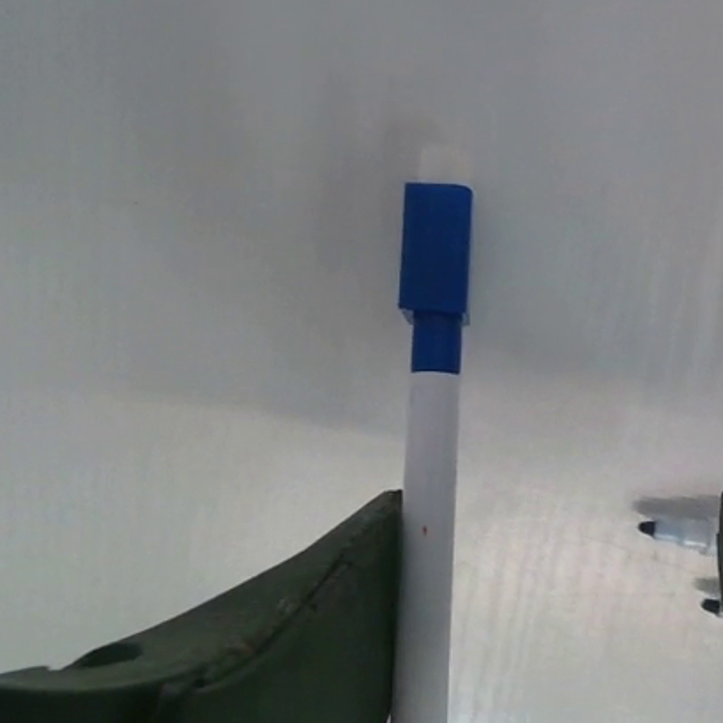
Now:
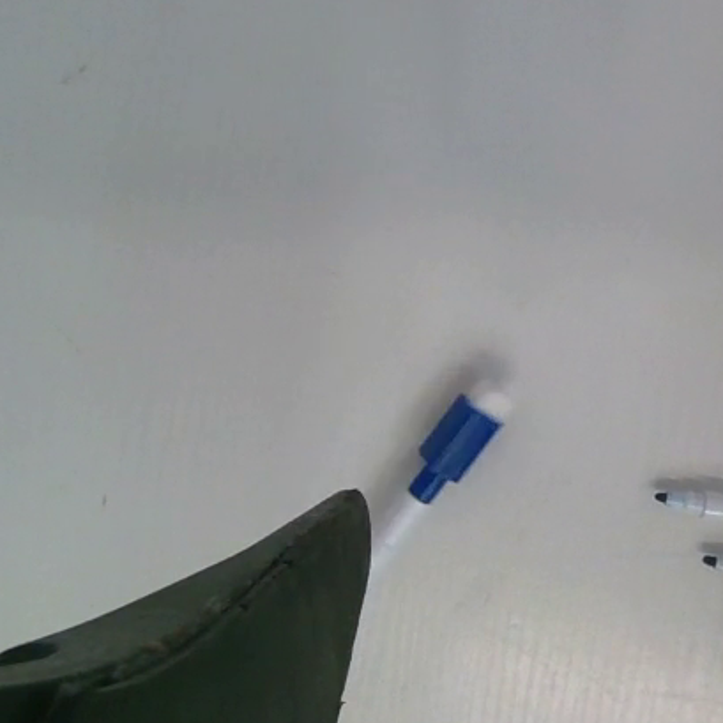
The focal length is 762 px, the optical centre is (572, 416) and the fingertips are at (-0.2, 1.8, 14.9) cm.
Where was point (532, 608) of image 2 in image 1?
[488, 655]
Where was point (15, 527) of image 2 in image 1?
out of view
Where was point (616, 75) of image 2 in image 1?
out of view
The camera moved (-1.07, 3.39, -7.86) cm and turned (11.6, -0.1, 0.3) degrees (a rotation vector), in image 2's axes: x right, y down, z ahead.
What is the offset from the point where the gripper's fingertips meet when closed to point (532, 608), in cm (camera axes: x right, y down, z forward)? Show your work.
Same point in image 1: (488, 655)
Lens distortion: small
Without the rotation = (488, 655) rotated by (-11.6, 0.1, -0.3) degrees = (484, 839)
Shift in y = 839 − 608 = 231 px
Pixels from centre = 839 − 416 = 423 px
Depth = (focal length × move down − pixels from centre × move ahead) / shift = (762 × 3.39 − 423 × (-7.86)) / 231 = (2583.18 − (-3324.78)) / 231 = 5907.96 / 231 = 25.6 cm
Right of the camera = (x − centre x) × depth / focal length = (532 − 572) × 25.6 / 762 = -1.3 cm
Down from the camera = (y − centre y) × depth / focal length = (608 − 416) × 25.6 / 762 = 6.5 cm
From the fingertips = (right, down, depth) − fingertips = (-1.3, 6.5, 25.6) − (-0.2, 1.8, 14.9) = (-1.1, 4.7, 10.7) cm
Would closing now pinch that exact spot? no
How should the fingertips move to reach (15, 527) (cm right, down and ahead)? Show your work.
Same point in image 1: out of view, so can't triangulate
Estimated depth ≈ 23.9 cm
Right of the camera ≈ -17.7 cm
Down from the camera ≈ 3.5 cm
From the fingertips = (right, down, depth) − fingertips = (-17.7, 3.5, 23.9) − (-0.2, 1.8, 14.9) = (-17.5, 1.7, 9.0) cm
Would closing now pinch that exact spot? no
